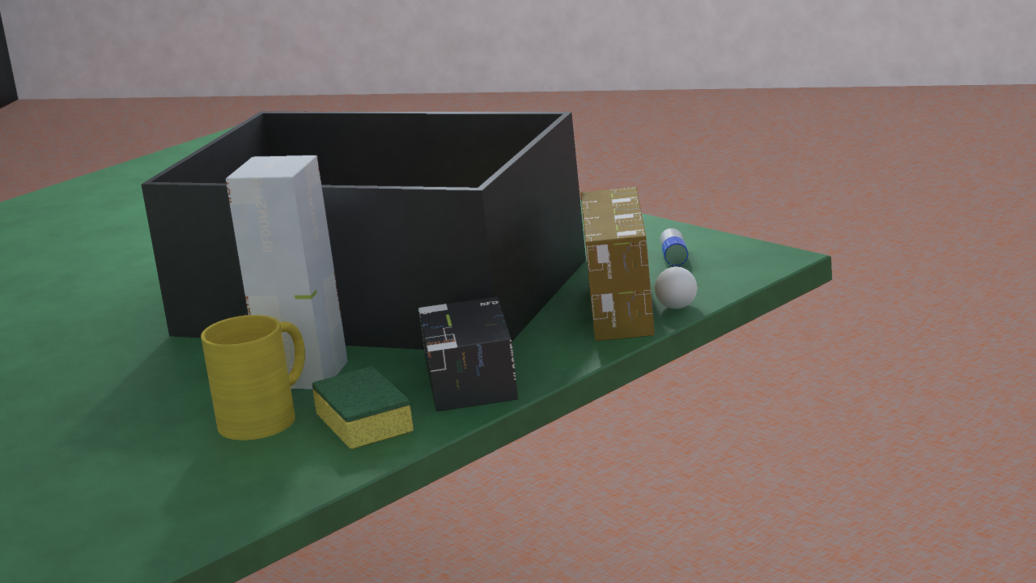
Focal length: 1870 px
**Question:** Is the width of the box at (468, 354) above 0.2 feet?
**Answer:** yes

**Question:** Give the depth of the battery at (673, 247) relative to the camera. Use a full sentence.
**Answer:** The battery at (673, 247) is at a depth of 6.6 feet.

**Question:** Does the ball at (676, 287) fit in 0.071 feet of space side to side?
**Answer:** no

